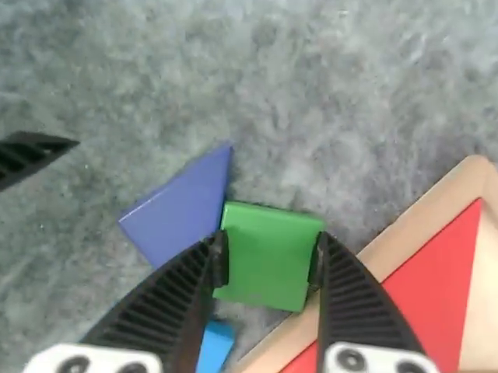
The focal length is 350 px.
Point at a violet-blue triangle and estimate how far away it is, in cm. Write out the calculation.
Position in the image: (183, 210)
Edges: (137, 246), (228, 177)
Size in the image = √((228 - 137)² + (246 - 177)²) = 114 px
True size ≈ 4.0 cm
Depth = focal length · true size / size in the image = 350 · 4.0 / 114 = 12.3 cm
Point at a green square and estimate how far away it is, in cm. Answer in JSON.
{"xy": [268, 265], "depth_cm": 12.5}
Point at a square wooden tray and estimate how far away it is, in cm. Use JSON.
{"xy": [436, 210], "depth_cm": 12.4}
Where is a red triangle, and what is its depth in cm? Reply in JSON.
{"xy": [424, 288], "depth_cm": 12.9}
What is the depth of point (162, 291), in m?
0.09
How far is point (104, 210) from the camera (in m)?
0.13
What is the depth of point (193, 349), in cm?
9.1
